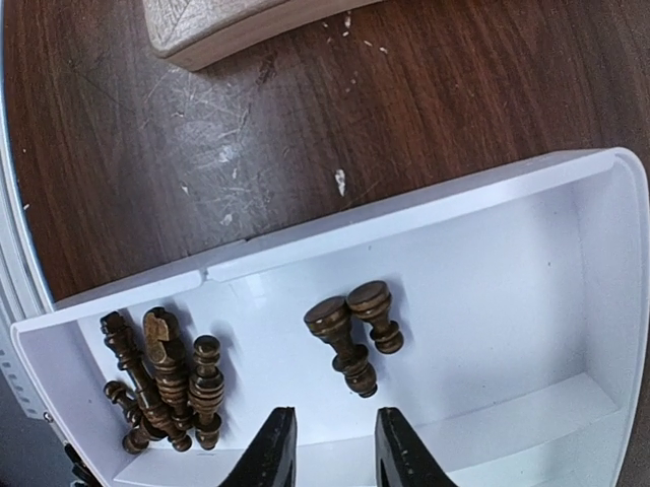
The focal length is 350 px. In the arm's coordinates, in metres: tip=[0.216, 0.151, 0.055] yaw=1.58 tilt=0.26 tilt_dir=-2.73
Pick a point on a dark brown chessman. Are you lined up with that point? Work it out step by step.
Dark brown chessman: pixel (328, 320)
Where the gripper would land: (344, 369)
Gap right in the image ≈ -0.006 m
Gap up in the image ≈ 0.021 m
Image right, in the arm's axes = (cos(yaw), sin(yaw)) = (cos(1.58), sin(1.58)) = (-0.009, 1.000)
Image up, in the arm's axes = (-sin(yaw), cos(yaw)) = (-1.000, -0.009)
Move = gap right · image right + gap up · image up = -0.006 · (-0.009, 1.000) + 0.021 · (-1.000, -0.009) = (-0.021, -0.006) m
Target = tip + move = (0.216, 0.151) + (-0.021, -0.006) = (0.195, 0.145) m
Distance to move = √((-0.021)² + (-0.006)²) = 0.022 m
Lined up (within 0.02 m)? 0.022 ≥ 0.02, so no
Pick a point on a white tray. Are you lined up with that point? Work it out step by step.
White tray: pixel (513, 264)
Where the gripper would land: (344, 369)
Gap right in the image ≈ 0.065 m
Gap up in the image ≈ 0.038 m
Image right, in the arm's axes = (cos(yaw), sin(yaw)) = (cos(1.58), sin(1.58)) = (-0.009, 1.000)
Image up, in the arm's axes = (-sin(yaw), cos(yaw)) = (-1.000, -0.009)
Move = gap right · image right + gap up · image up = 0.065 · (-0.009, 1.000) + 0.038 · (-1.000, -0.009) = (-0.039, 0.065) m
Target = tip + move = (0.216, 0.151) + (-0.039, 0.065) = (0.177, 0.216) m
Distance to move = √((-0.039)² + 0.065²) = 0.076 m
Lined up (within 0.02 m)? 0.076 ≥ 0.02, so no
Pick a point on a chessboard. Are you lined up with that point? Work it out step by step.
Chessboard: pixel (193, 32)
Where the gripper would land: (344, 369)
Gap right in the image ≈ -0.047 m
Gap up in the image ≈ 0.123 m
Image right, in the arm's axes = (cos(yaw), sin(yaw)) = (cos(1.58), sin(1.58)) = (-0.009, 1.000)
Image up, in the arm's axes = (-sin(yaw), cos(yaw)) = (-1.000, -0.009)
Move = gap right · image right + gap up · image up = -0.047 · (-0.009, 1.000) + 0.123 · (-1.000, -0.009) = (-0.123, -0.048) m
Target = tip + move = (0.216, 0.151) + (-0.123, -0.048) = (0.093, 0.103) m
Distance to move = √((-0.123)² + (-0.048)²) = 0.132 m
Lined up (within 0.02 m)? 0.132 ≥ 0.02, so no
